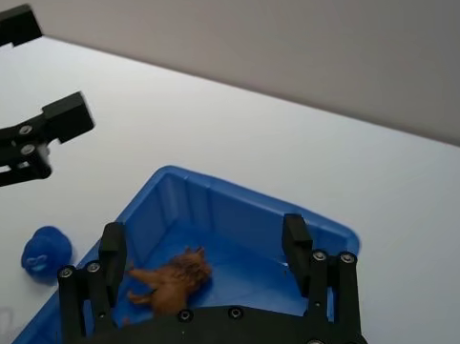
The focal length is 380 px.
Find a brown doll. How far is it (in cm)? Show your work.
Location: (170, 277)
Edge pixels: (130, 300), (210, 270)
Size in the image = √((210 − 130)² + (300 − 270)²) = 85 px
Actual size ≈ 7.3 cm
Depth = focal length × actual size ÷ size in the image = 380 × 7.3 ÷ 85 = 32.6 cm
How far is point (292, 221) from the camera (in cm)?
16.7
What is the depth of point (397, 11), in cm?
39.5
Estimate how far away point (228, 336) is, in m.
0.107
